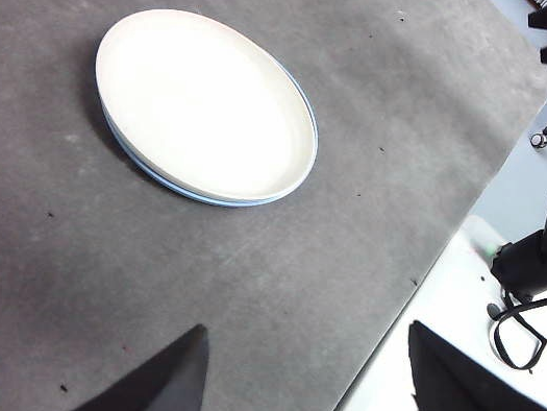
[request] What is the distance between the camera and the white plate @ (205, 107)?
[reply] 44.9 cm
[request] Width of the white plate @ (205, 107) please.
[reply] 20.6 cm
